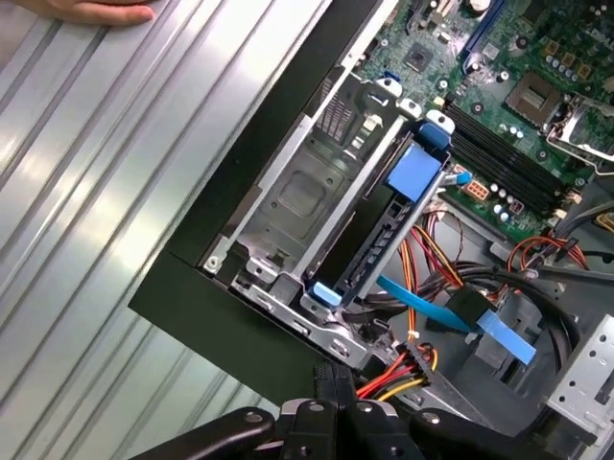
Given 100 mm, is the point at (123, 423) nearer the camera than that?
1) No
2) Yes
1) No
Given 300 mm, is the silver cage wall at (308, 191) nearer the camera than that?
1) Yes
2) No
2) No
Given 600 mm, is the point at (66, 199) nearer the camera than that?
1) Yes
2) No
1) Yes
Given 780 mm, is the point at (547, 24) nearer the camera than that?
1) Yes
2) No
1) Yes
Given 300 mm, is the point at (21, 270) nearer the camera than that?
1) Yes
2) No
2) No
Given 100 mm, is the point at (96, 264) nearer the camera than that?
1) No
2) Yes
1) No
the camera and the point at (471, 396) more than 200 mm apart?
1) Yes
2) No
1) Yes
Please tell me the depth of the point at (382, 185) as seen from the camera.
1) 55 mm
2) 107 mm
3) 210 mm
3) 210 mm
